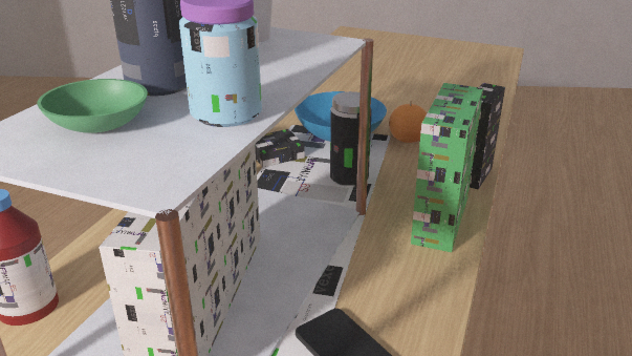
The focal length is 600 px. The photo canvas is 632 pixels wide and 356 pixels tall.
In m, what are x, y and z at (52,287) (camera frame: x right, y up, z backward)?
(-0.323, -0.135, -0.769)

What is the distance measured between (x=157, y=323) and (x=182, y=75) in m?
0.251

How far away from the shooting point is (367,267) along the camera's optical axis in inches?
32.95

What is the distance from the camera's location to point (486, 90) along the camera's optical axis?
0.985 meters

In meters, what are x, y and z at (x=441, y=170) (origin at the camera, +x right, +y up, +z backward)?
(0.172, 0.010, -0.805)

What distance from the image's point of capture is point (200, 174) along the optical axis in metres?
0.492

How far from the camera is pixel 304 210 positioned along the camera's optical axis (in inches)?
37.48

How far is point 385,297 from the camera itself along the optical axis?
30.76 inches

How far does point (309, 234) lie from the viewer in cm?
89.5

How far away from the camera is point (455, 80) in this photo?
58.22 inches

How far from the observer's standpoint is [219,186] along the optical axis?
678 mm

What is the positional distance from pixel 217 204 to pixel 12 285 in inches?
10.29

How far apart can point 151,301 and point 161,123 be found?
166mm

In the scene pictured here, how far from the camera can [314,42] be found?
80.1 cm

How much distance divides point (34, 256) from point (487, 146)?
0.691 m

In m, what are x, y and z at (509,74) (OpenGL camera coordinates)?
(0.507, 0.272, -1.522)
